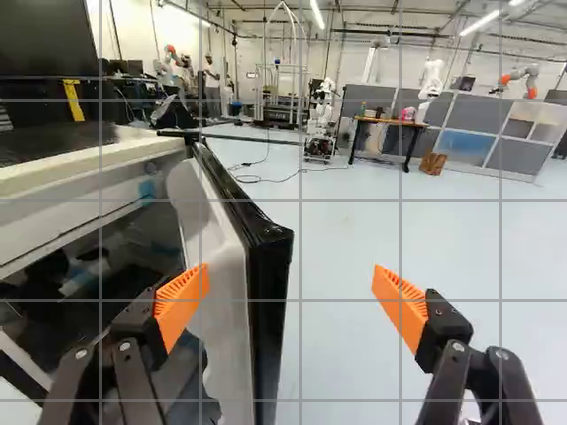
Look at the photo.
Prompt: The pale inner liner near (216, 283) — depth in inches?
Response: ~7.2 inches

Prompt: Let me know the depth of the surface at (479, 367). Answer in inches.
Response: ~3.9 inches

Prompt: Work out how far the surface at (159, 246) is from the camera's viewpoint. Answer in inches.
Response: ~27.8 inches

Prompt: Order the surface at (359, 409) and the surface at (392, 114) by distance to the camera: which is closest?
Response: the surface at (359, 409)

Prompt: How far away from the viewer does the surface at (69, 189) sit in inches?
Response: ~14.3 inches

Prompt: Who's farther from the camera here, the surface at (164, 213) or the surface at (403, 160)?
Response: the surface at (403, 160)

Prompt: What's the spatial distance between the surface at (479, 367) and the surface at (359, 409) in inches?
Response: ~34.2 inches

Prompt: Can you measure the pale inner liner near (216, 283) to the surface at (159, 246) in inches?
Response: ~25.5 inches

